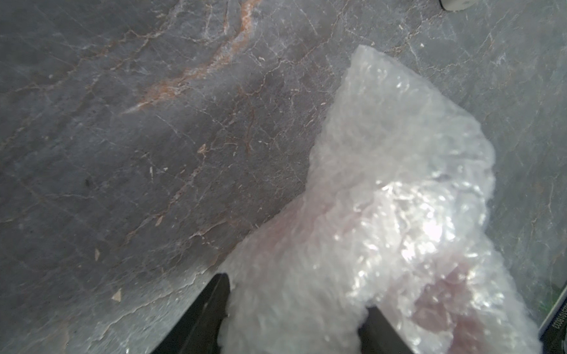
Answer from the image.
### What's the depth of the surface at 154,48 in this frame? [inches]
5.0in.

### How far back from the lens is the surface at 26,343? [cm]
10.5cm.

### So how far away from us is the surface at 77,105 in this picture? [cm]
11.3cm.

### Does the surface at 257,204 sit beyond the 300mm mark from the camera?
No.

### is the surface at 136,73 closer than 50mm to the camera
No.

